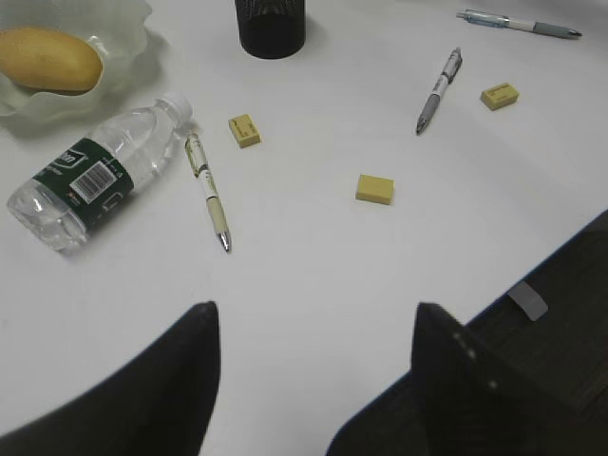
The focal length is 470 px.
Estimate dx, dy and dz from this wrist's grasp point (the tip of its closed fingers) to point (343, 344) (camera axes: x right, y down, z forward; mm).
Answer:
(27, 67, 224)

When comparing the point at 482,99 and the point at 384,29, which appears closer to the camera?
the point at 482,99

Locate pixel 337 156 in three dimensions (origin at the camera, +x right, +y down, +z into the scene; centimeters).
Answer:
(3.2, -5.2, 45.1)

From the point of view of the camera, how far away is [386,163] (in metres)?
0.445

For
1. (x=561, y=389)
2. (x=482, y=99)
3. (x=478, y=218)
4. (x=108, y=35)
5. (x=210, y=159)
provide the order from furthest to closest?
1. (x=561, y=389)
2. (x=108, y=35)
3. (x=482, y=99)
4. (x=210, y=159)
5. (x=478, y=218)

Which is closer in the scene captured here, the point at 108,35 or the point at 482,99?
the point at 482,99

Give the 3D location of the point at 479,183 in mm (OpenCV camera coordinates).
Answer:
(160, -24, 430)

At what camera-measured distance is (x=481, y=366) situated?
8.6 cm

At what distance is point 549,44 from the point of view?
21.55 inches

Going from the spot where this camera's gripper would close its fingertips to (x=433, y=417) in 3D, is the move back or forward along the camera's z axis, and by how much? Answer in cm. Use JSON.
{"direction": "back", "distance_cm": 1.8}

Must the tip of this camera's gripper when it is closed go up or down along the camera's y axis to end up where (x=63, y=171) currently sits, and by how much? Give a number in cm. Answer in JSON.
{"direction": "up", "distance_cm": 6.2}

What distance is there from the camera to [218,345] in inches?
4.61

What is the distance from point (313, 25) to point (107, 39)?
9.51 inches

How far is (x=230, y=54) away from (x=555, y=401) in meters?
0.526

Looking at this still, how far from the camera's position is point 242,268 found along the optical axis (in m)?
0.381

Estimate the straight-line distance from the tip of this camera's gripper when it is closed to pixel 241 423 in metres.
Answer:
0.227

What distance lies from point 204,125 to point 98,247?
160 mm

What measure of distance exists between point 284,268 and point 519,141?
0.874 ft

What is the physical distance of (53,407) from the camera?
0.321 m

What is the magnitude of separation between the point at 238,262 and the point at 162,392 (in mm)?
306

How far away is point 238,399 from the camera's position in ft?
1.058

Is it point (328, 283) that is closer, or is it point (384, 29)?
point (328, 283)

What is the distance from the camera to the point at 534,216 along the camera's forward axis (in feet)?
1.340

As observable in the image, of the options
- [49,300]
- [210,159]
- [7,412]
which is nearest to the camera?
[7,412]

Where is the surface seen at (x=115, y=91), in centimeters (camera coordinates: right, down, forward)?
(-20.3, -12.8, 50.6)

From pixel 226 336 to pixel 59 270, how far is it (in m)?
0.151

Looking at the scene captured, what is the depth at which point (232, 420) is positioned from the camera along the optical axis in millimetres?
315
